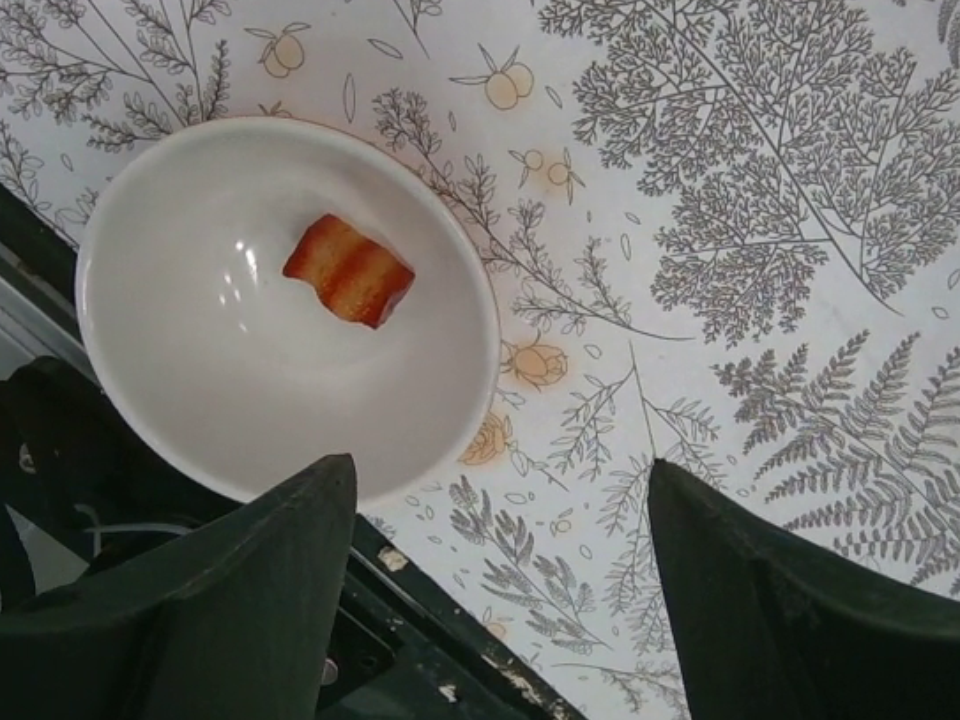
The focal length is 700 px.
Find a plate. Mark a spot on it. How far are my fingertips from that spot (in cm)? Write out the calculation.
Where the fingertips would meet: pixel (501, 478), depth ≈ 14.9 cm
Plate: pixel (221, 356), depth ≈ 23.0 cm
Forward = object depth - fingertip depth = 23.0 - 14.9 = 8.1 cm
Right of the fingertips ≈ -9.4 cm
Down from the fingertips ≈ -3.0 cm
Straight-line distance = √(forward² + right² + down²) = √(8.1² + (-9.4)² + (-3.0)²) = 12.8 cm
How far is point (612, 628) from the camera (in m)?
0.31
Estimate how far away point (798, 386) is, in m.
0.25
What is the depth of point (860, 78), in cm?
20.6
